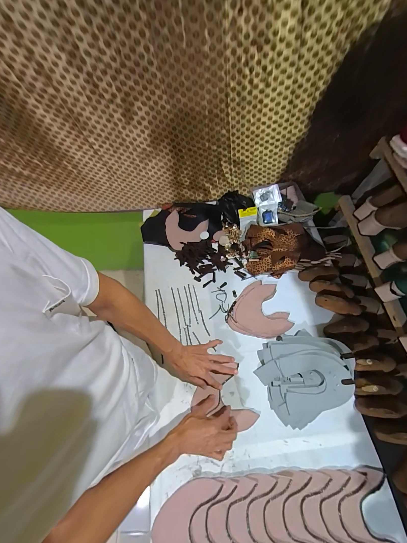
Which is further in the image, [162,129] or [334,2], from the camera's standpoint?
[162,129]

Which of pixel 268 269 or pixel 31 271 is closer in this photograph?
pixel 31 271

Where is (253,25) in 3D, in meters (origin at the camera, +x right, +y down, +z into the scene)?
(0.116, -0.567, 0.456)

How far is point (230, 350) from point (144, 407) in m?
0.28

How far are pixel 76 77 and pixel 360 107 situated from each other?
2.774ft

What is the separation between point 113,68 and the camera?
1.697 feet

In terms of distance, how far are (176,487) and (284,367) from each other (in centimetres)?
39.9

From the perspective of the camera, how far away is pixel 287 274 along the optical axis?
711 mm

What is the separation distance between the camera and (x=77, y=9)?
0.42m

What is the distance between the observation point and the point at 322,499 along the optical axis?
461mm

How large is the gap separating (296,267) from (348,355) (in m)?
0.30

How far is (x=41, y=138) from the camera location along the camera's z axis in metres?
0.67

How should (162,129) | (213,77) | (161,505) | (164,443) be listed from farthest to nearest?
(162,129) > (213,77) > (161,505) > (164,443)

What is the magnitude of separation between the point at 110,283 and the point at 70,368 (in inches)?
5.99

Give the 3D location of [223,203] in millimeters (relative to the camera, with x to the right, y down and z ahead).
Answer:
(78, -267, 774)

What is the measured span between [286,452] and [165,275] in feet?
2.00

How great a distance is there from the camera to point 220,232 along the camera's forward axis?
76.7cm

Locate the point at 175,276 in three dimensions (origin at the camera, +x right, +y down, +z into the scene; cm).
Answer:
(-10.2, 1.9, 71.5)

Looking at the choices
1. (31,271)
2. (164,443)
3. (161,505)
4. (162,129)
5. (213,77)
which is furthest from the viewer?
(162,129)

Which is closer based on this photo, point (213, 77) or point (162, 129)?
point (213, 77)

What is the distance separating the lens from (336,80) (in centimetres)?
56.3

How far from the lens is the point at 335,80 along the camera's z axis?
22.16 inches

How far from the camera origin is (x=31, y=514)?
0.17 m
